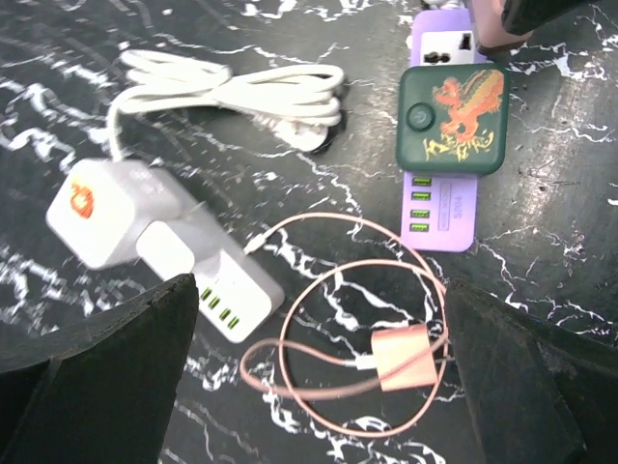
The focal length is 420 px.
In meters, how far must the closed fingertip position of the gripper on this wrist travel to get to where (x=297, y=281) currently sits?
0.195

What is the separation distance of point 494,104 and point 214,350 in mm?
292

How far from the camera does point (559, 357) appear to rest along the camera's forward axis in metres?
0.076

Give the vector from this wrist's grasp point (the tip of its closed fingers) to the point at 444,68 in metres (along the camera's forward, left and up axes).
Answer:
(0.067, -0.067, 0.105)

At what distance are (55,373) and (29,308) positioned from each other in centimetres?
41.7

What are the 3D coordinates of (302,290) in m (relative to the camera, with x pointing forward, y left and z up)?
(0.342, 0.005, -0.048)

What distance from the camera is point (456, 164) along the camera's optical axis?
0.711ft

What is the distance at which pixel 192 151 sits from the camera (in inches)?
13.99

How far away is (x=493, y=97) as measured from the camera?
0.208 m

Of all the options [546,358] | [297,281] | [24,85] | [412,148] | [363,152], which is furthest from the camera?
[24,85]

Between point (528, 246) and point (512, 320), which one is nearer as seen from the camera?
point (512, 320)

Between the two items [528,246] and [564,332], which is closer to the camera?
[564,332]

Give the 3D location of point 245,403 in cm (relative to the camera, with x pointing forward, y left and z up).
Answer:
(36.6, 5.5, -15.0)

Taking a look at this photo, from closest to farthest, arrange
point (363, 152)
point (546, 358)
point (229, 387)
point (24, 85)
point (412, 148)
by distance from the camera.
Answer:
point (546, 358)
point (412, 148)
point (363, 152)
point (229, 387)
point (24, 85)

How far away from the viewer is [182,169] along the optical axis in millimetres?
360

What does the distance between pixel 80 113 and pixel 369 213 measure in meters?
0.273

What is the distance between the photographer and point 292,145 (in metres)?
0.304

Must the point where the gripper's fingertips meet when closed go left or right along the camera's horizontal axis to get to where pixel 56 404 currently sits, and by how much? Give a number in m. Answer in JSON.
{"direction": "left", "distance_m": 0.048}

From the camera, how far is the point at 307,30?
321 mm

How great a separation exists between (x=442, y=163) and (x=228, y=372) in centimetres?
26.0

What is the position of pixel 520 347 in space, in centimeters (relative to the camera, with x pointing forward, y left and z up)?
(8.9, -4.7, -2.5)

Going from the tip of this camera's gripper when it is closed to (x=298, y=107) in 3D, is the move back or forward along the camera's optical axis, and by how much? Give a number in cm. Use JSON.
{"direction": "forward", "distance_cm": 13.6}

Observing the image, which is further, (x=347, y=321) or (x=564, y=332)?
(x=347, y=321)

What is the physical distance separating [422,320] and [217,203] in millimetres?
192

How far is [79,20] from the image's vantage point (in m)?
0.371

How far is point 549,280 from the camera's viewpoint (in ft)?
0.962

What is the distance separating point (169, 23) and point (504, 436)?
373mm
